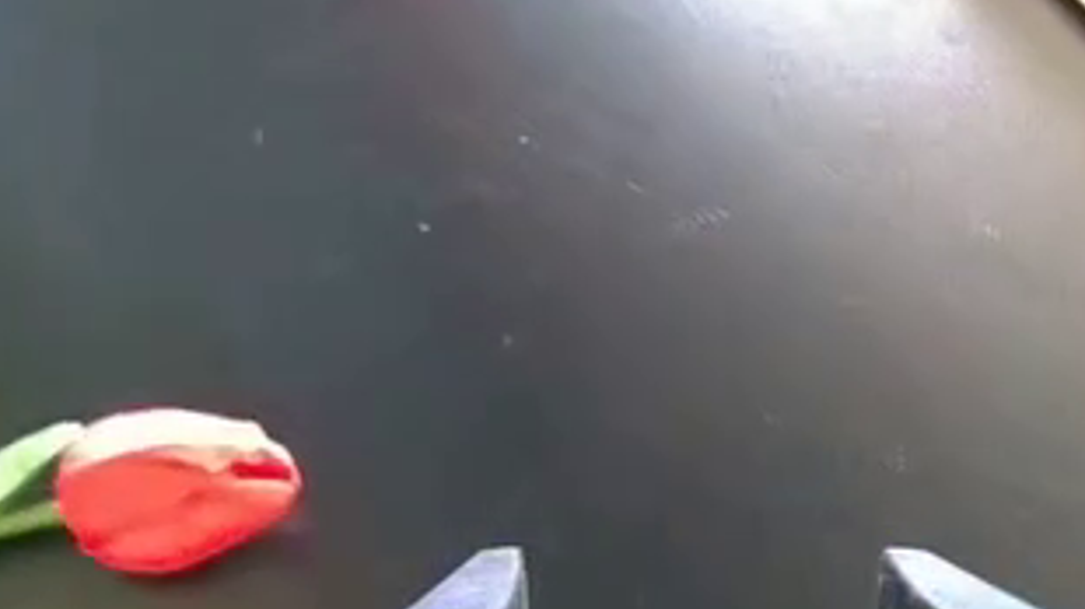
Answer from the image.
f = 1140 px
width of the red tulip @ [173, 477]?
33mm

